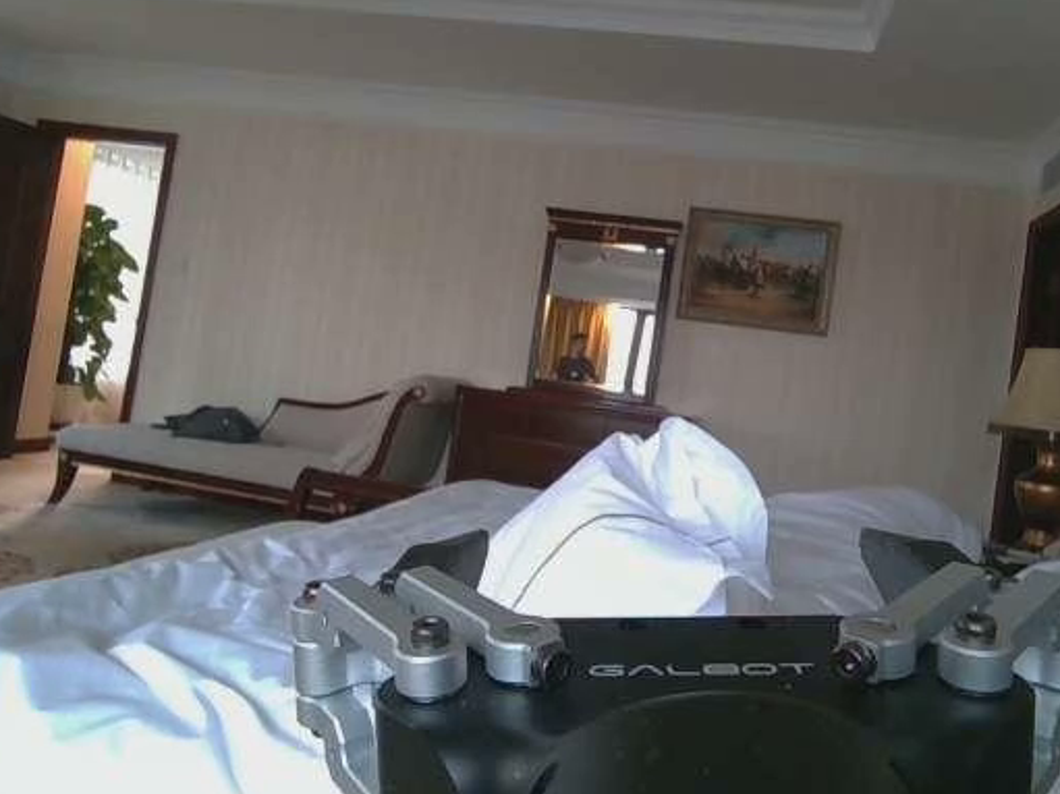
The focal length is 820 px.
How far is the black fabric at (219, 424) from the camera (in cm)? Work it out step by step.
Real size ~ 45.4 cm
Edges: (162, 424), (252, 424)
Size in the image = 252 - 162 = 90 px
Distance from the camera = focal length * real size / size in the image = 820 * 45.4 / 90 = 413.6 cm
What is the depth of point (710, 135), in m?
4.266
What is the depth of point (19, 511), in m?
3.626
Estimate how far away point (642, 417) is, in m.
3.801
